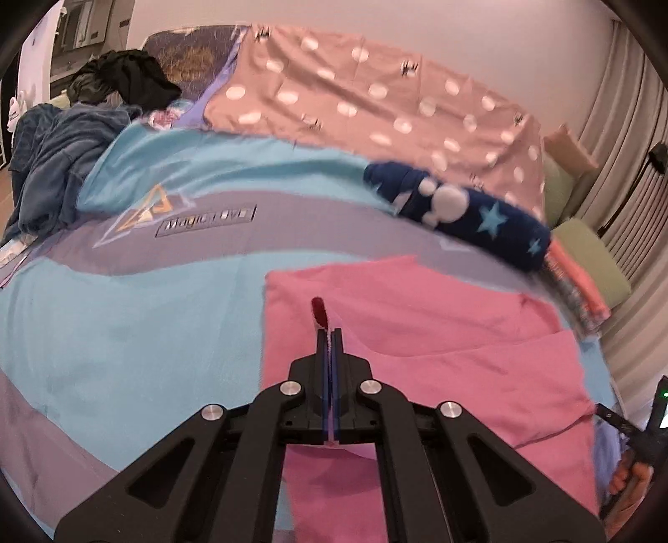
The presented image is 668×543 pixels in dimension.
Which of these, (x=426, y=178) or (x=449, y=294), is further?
(x=426, y=178)

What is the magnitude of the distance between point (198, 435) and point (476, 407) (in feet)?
0.701

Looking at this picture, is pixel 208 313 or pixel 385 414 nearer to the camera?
pixel 385 414

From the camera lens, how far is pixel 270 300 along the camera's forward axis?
0.206m

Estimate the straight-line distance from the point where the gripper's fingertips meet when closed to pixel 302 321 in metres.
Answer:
0.067

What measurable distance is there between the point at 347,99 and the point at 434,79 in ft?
1.385

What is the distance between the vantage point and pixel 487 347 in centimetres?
22.1

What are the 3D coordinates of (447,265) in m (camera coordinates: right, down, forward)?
(0.154, -0.008, 0.316)

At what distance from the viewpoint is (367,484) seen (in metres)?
0.122

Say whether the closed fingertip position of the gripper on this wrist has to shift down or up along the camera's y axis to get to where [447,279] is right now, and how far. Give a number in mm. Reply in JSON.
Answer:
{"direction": "up", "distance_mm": 26}

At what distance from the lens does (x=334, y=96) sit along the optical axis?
74.4 cm

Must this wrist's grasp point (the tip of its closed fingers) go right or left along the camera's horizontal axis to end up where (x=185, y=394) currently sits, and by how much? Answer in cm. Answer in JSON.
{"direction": "left", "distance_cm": 11.7}

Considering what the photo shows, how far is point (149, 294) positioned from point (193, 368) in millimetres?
137

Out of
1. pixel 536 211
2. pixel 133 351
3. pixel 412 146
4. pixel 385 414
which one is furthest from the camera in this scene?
pixel 536 211

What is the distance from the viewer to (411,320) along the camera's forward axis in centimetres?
22.6

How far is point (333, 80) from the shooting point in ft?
2.410

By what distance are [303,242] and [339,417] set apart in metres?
0.233

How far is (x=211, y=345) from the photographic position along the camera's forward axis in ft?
0.652

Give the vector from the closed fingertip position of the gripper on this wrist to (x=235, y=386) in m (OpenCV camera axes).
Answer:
(-0.072, 0.052, 0.040)

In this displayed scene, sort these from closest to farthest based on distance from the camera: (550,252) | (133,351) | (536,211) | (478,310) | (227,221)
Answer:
(133,351) < (478,310) < (227,221) < (550,252) < (536,211)

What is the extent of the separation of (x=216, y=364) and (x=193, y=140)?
52.9cm

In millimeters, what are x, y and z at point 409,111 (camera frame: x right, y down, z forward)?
(294, -601, 798)

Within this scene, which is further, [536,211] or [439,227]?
[536,211]

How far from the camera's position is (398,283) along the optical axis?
0.256 metres

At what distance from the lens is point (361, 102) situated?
75.3cm

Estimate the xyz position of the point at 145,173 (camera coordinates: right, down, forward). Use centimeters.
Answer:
(-41.2, -21.8, 43.0)

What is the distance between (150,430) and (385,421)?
0.657ft
